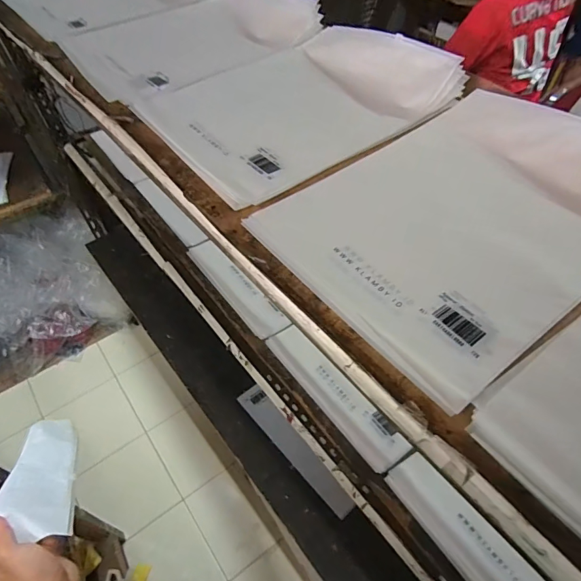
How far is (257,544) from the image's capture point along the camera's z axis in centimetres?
123.2

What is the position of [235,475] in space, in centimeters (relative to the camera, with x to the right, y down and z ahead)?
(-18.5, 62.6, 134.4)

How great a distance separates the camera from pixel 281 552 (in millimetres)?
1220

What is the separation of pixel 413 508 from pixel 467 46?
5.114 feet

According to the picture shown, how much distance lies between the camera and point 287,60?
72.1 centimetres

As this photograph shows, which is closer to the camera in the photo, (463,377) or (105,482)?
(463,377)

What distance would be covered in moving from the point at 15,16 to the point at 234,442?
103.4 centimetres

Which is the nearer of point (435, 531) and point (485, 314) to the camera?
point (485, 314)

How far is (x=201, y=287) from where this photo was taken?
2.796 feet

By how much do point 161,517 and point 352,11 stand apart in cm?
215.0

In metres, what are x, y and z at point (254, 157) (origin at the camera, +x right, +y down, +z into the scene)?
(-0.048, -0.174, 0.558)

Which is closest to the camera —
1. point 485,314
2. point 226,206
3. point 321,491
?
point 485,314

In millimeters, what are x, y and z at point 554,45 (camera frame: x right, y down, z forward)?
(936, -865, 1520)

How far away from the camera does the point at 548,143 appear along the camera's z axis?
518 mm

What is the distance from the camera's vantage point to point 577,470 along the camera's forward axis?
0.978 ft

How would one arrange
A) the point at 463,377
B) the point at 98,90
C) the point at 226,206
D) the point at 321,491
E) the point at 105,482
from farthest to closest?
the point at 105,482 → the point at 321,491 → the point at 98,90 → the point at 226,206 → the point at 463,377

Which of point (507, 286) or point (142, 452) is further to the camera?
point (142, 452)

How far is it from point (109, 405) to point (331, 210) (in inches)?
55.93

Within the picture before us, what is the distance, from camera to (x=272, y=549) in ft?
4.02

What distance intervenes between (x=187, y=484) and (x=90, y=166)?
1034 mm

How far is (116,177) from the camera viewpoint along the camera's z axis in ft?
3.65

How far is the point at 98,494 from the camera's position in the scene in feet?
4.43

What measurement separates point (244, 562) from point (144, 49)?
53.03 inches
